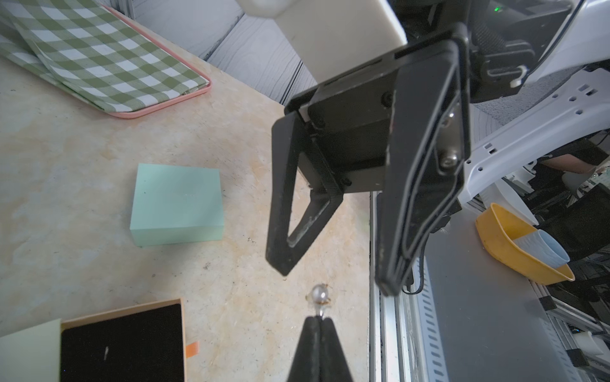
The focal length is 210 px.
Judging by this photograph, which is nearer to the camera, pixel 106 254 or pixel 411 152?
pixel 411 152

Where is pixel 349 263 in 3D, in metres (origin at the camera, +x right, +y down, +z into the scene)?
(0.064, 0.097, 0.363)

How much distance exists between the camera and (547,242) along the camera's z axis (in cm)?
58.7

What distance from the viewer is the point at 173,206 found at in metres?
0.251

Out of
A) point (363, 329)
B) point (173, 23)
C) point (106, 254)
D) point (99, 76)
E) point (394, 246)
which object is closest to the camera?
point (394, 246)

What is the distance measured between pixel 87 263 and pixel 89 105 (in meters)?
0.249

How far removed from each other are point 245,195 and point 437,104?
0.315 meters

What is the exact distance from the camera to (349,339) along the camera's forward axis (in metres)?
0.288

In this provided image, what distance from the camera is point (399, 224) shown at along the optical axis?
0.070 metres

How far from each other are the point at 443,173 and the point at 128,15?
766mm

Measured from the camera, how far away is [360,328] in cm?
30.5

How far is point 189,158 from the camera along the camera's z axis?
344 millimetres

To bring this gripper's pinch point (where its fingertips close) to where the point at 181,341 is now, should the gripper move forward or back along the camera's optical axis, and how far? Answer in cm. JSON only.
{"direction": "forward", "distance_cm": 9.9}

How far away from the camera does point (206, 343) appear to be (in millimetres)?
220

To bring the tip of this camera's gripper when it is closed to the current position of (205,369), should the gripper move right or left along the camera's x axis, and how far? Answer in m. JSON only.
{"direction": "left", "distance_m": 0.105}

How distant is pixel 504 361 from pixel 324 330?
19.68 inches

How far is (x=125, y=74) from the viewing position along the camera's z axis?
1.232 ft

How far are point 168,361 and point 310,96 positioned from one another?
230 mm

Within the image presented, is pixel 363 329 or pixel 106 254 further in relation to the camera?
pixel 363 329

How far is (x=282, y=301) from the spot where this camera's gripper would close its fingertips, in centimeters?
19.9

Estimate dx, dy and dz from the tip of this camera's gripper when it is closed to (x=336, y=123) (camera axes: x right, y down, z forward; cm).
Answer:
(1.3, -9.0, 2.0)

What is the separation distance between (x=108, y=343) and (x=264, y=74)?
584mm

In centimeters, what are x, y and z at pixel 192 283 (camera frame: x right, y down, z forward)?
(-13.8, 8.7, 24.6)

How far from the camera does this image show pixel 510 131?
0.295 meters

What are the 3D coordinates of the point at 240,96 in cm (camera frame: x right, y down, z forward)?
(-17.2, -23.7, 51.0)

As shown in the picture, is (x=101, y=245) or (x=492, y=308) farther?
(x=492, y=308)

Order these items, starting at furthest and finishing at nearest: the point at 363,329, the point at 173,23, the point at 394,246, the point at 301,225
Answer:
the point at 173,23, the point at 363,329, the point at 301,225, the point at 394,246
